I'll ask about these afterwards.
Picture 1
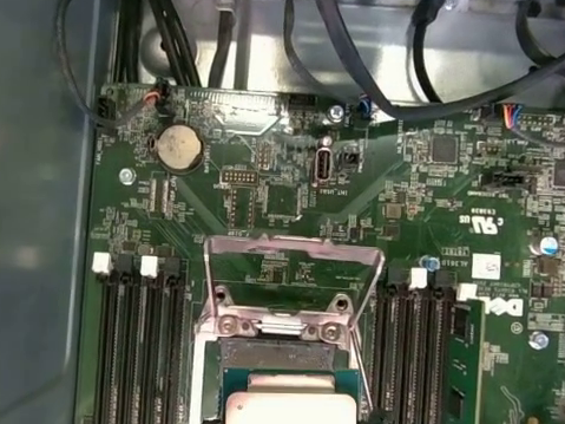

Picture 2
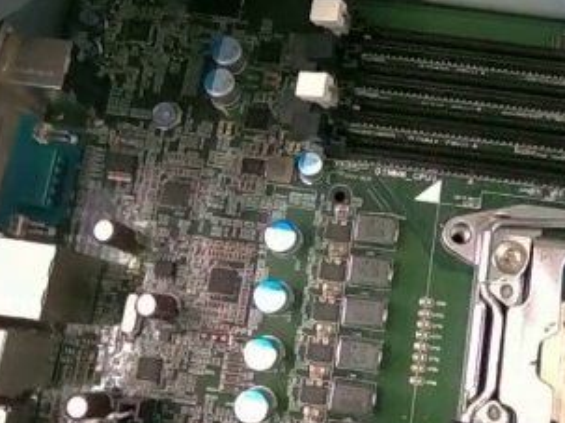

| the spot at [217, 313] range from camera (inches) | 7.7 |
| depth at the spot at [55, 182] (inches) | 7.9 |
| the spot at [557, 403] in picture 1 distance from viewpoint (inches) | 8.5 |
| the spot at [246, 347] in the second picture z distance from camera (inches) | 7.3 |
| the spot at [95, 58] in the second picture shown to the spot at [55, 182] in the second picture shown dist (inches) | 1.5 |
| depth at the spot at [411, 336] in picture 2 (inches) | 7.3 |
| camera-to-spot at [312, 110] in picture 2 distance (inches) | 7.3 |
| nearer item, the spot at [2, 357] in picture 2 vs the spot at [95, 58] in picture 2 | spot at [2, 357] in picture 2 |
